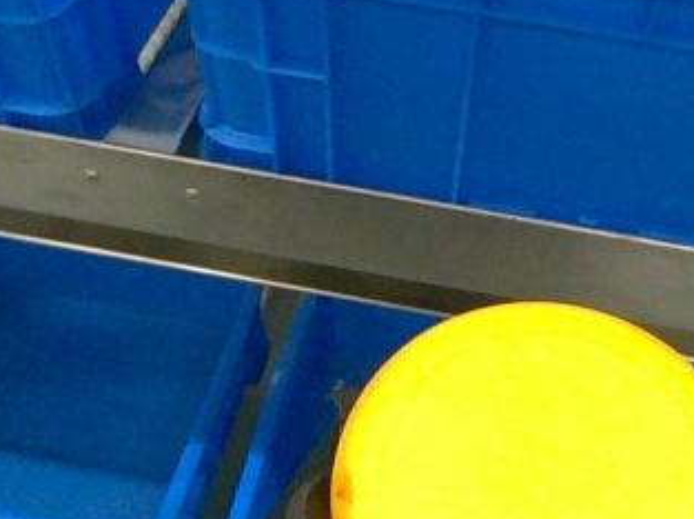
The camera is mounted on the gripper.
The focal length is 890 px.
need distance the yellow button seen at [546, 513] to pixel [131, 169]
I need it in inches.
16.9in
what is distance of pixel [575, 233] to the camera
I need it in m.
0.432m
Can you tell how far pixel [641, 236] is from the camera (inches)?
16.9in
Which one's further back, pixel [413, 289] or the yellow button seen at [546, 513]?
pixel [413, 289]
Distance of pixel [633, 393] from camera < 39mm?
no
